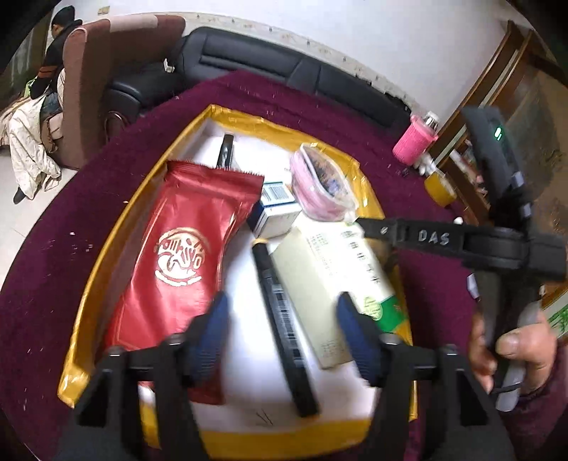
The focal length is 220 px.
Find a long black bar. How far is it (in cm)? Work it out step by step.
Position in the image: (284, 326)
Opposite edges: (272, 334), (294, 328)
Size in the image = √((294 − 272)² + (334 − 328)²) = 23 px
Actual size ≈ 1.5 cm
Depth = focal length × actual size ÷ size in the image = 220 × 1.5 ÷ 23 = 14.3 cm
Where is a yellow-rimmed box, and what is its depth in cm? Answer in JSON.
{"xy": [117, 226], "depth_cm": 10.3}
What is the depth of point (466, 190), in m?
0.990
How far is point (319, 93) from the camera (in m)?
1.205
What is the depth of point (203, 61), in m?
1.006
